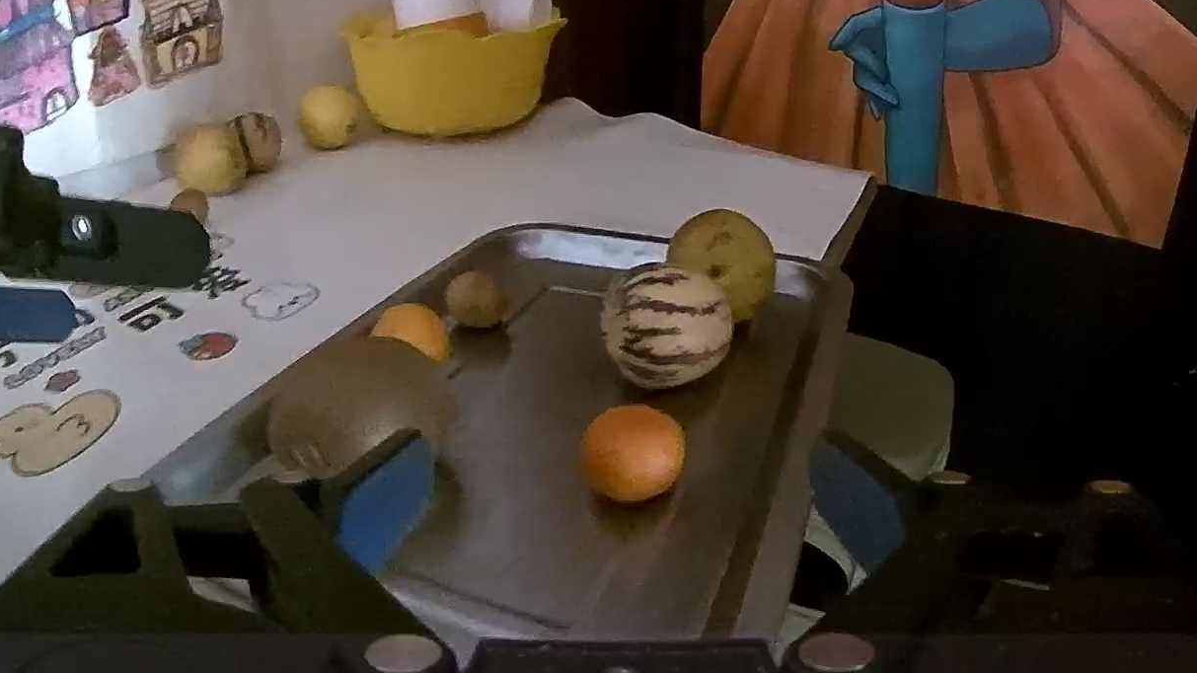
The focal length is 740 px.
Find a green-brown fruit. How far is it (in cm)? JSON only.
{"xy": [723, 262], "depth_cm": 31.3}
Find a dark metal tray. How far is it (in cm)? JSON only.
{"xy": [771, 502], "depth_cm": 21.5}
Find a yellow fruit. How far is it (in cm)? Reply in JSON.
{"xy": [210, 159], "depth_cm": 47.3}
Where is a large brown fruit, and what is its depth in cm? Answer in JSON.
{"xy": [355, 404], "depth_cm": 20.9}
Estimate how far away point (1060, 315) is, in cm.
77.0
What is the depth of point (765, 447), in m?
0.259
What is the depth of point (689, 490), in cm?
23.9
